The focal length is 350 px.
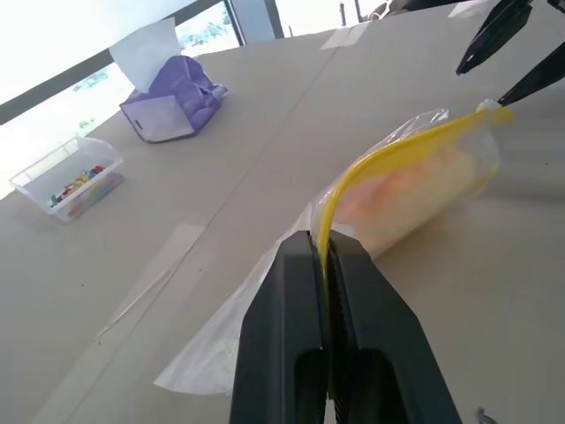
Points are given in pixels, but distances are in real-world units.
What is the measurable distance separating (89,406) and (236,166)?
0.236 metres

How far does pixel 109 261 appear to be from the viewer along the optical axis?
307 mm

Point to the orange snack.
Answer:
(415, 190)

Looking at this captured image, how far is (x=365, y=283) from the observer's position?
2.74 inches

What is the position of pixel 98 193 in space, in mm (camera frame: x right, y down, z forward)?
(-211, -24, 407)

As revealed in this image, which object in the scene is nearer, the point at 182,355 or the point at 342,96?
the point at 182,355

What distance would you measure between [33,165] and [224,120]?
0.248 m

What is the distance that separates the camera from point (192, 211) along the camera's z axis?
0.325 metres

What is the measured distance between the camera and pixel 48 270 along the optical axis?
12.96 inches

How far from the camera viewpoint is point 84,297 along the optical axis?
0.282 m

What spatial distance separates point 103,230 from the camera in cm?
35.4

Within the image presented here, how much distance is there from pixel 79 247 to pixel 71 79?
1.810 ft

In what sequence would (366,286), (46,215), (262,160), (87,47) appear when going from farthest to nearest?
(87,47)
(46,215)
(262,160)
(366,286)

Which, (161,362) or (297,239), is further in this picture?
(161,362)

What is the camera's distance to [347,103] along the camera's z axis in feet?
1.263

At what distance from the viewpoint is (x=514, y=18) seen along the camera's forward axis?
8.55 inches

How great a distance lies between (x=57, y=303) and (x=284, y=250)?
0.283 m

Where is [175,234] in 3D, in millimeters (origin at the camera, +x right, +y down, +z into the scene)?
(-91, 18, 307)
